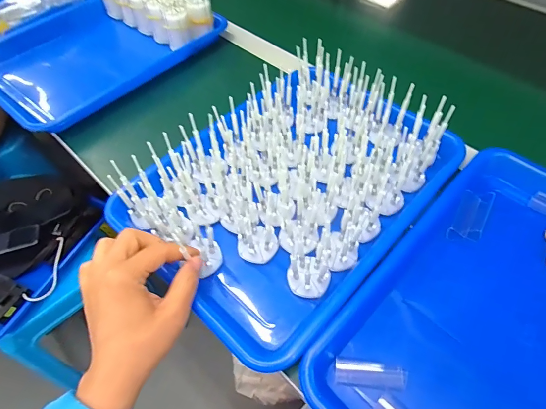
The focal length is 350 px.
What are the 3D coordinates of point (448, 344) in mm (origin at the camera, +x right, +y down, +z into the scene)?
(158, 126, 301)

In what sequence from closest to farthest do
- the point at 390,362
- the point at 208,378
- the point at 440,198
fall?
the point at 390,362 < the point at 440,198 < the point at 208,378

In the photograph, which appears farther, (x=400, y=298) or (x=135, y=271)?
(x=400, y=298)

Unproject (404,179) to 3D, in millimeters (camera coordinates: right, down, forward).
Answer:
(142, -27, 366)

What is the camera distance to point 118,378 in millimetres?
237

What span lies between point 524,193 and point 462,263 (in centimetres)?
11.5

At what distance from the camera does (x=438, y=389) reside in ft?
0.912

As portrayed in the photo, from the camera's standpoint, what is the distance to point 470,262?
1.080 ft

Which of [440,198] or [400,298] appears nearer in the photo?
[400,298]

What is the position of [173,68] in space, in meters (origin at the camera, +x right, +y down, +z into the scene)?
(-0.149, -0.206, 0.541)

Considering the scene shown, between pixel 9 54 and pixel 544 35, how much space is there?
1.518 metres

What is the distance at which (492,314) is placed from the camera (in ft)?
1.029

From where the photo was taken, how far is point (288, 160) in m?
0.385

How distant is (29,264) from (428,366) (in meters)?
0.782

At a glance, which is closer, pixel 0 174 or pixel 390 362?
pixel 390 362

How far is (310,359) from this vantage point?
26.1 cm

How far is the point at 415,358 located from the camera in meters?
0.292

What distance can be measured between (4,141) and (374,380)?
106.0 cm

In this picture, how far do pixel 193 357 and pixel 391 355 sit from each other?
813 millimetres

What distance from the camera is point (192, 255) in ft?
1.005

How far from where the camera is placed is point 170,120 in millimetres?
546

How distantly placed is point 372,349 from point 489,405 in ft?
0.343

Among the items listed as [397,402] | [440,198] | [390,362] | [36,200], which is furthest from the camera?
[36,200]
